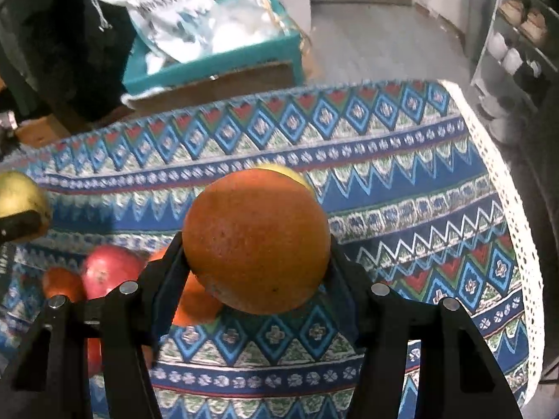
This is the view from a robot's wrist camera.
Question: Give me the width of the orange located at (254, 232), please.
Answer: 2.3 in.

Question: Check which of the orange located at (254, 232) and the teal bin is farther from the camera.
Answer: The teal bin.

